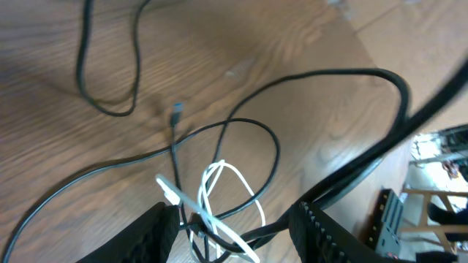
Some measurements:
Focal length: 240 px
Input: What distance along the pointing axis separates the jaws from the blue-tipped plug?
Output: 25.6 cm
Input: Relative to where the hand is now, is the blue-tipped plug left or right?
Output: left
